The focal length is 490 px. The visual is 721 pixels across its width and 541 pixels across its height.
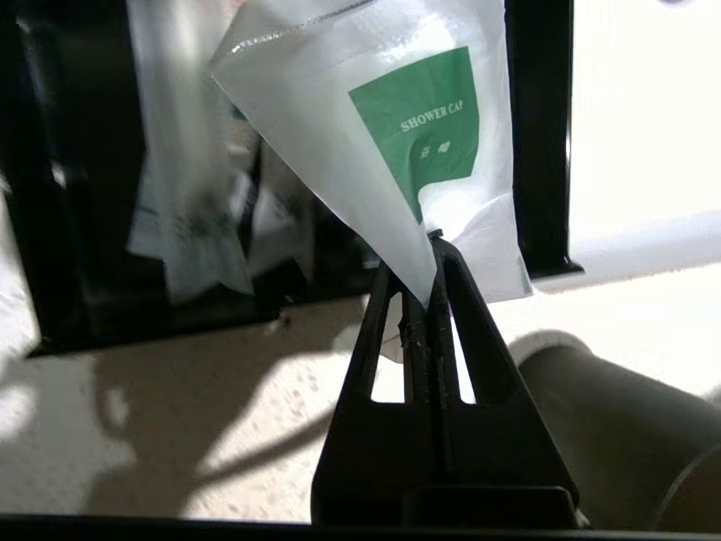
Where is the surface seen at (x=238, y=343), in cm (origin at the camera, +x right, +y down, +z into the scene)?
(-5.8, 3.5, 23.1)

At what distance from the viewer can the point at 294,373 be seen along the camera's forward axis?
0.787 ft

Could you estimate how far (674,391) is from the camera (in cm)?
19.7

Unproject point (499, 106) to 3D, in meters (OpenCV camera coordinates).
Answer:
(0.035, -0.041, 0.121)

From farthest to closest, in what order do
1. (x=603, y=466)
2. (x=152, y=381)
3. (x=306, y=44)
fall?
(x=152, y=381) → (x=603, y=466) → (x=306, y=44)

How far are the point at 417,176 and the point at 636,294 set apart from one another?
0.731ft

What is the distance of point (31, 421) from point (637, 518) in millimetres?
250

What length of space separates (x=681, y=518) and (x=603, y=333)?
0.340 feet

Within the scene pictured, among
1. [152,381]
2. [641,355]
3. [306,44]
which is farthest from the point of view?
[641,355]

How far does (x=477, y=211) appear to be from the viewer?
131 mm

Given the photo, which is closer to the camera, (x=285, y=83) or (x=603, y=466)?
(x=285, y=83)

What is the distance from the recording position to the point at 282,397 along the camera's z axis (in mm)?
241

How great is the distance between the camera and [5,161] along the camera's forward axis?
193 mm

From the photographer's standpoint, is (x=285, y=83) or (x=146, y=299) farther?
(x=146, y=299)

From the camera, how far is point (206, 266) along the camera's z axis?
19.9 cm

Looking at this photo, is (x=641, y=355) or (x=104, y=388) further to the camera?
(x=641, y=355)

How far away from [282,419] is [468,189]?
16.5 cm

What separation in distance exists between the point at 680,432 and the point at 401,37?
165mm

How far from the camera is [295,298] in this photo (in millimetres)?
195

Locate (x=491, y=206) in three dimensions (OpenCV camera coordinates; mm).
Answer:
(36, -18, 132)

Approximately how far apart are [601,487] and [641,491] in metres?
0.02

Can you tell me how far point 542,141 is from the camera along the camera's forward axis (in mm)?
213

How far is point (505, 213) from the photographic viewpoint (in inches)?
5.27
